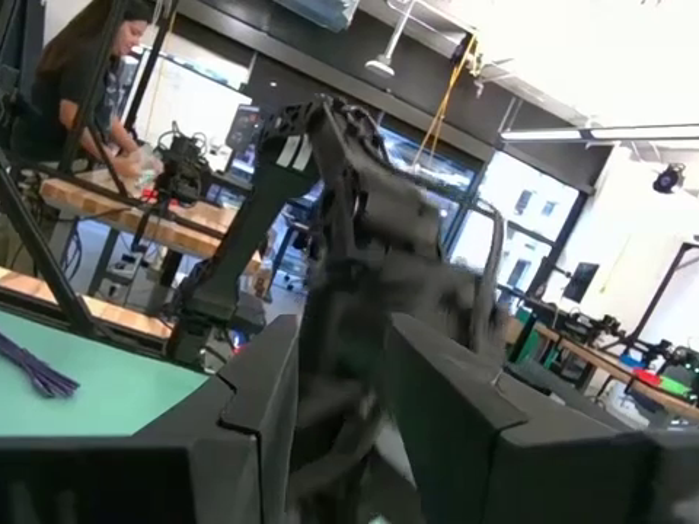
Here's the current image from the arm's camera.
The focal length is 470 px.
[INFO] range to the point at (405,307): 20.9 centimetres
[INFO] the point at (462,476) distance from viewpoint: 6.8 centimetres
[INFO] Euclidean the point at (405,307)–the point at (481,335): 3.7 centimetres
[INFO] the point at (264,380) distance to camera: 7.1 centimetres
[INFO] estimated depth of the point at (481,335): 21.4 centimetres
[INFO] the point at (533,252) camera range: 476.5 centimetres
